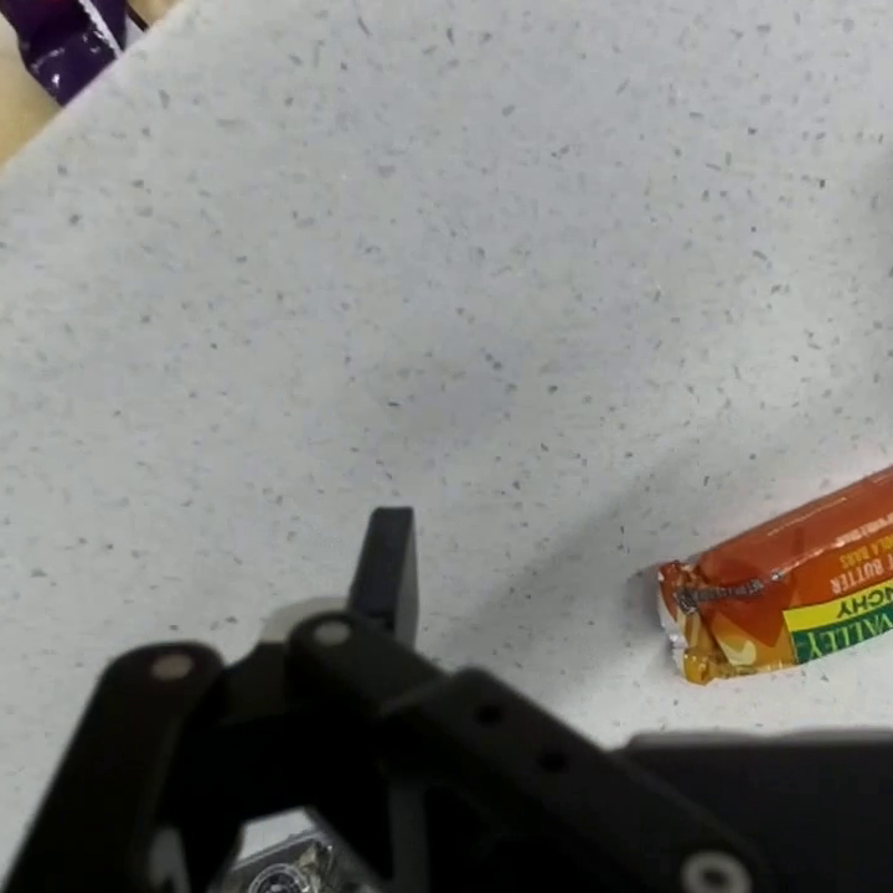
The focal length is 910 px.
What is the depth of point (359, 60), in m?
0.203
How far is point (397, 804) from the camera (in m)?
0.097
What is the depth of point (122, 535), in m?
0.240
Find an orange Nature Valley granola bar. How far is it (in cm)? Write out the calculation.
Pixel: (835, 553)
Opposite edges: (841, 489), (892, 627)
Apparent size = √((892 − 841)² + (627 − 489)²) = 147 px
Physical size ≈ 4.5 cm
Distance from the camera = focal length × physical size / apparent size = 910 × 4.5 / 147 = 27.9 cm
